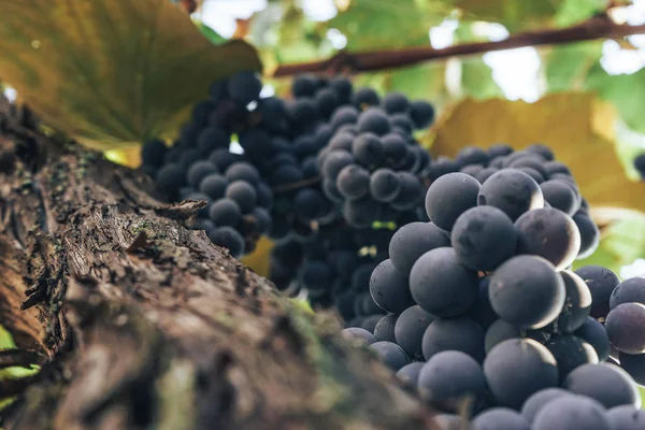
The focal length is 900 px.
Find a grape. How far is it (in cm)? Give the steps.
Position in the image: (519, 371)
Edges: (488, 382), (554, 358)
Size in the image = √((554 − 488)² + (382 − 358)²) = 70 px
Physical size ≈ 1.6 cm
Depth = focal length × physical size ÷ size in the image = 900 × 1.6 ÷ 70 = 20.6 cm
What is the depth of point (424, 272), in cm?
21.9
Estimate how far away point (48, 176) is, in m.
0.295
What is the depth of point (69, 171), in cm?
29.6
